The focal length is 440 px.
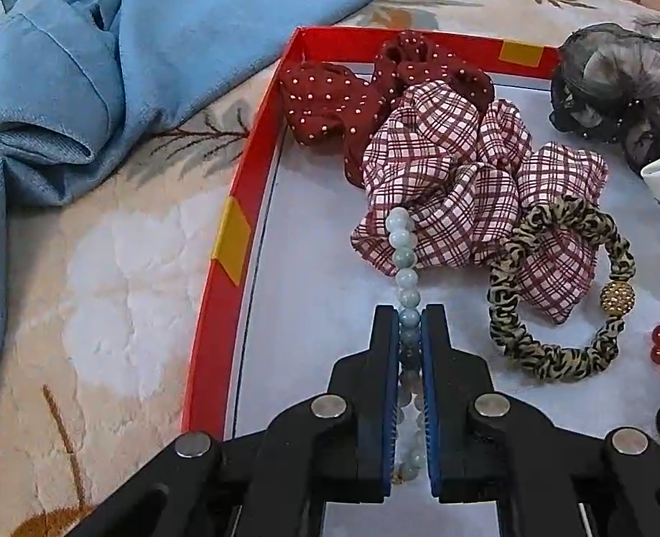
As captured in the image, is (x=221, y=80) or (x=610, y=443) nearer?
(x=610, y=443)

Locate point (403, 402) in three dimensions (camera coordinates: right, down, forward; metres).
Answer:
(0.019, 0.038, 0.119)

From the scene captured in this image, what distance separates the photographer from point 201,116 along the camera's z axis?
0.223 meters

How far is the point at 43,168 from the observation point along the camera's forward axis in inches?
6.89

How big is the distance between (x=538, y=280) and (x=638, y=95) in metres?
0.102

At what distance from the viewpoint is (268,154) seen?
0.581ft

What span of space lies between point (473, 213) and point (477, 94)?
8.0cm

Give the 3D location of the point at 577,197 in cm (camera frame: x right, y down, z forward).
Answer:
(8.0, -2.2, 12.7)

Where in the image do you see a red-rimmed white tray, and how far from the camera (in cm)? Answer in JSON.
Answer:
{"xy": [227, 226], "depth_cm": 13.8}

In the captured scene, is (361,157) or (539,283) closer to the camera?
(539,283)

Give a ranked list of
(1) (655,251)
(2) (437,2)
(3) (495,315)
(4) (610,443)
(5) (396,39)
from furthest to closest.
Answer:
(2) (437,2) > (5) (396,39) > (1) (655,251) > (3) (495,315) > (4) (610,443)

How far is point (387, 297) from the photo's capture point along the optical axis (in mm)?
151

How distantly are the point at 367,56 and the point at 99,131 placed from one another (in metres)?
0.146

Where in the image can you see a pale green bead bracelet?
[403, 254]

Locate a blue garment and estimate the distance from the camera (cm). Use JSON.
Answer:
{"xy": [54, 46], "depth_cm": 19.5}

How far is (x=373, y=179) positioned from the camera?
0.140 metres

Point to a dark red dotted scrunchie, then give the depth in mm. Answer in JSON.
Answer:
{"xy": [342, 97], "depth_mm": 170}

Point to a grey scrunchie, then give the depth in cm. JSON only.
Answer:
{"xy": [636, 83], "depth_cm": 14.2}

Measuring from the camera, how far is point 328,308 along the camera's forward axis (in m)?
0.150

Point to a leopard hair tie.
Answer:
[558,290]

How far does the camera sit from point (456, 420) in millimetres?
78

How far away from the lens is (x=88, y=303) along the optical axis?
0.160 m

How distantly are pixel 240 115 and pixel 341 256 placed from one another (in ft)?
0.363
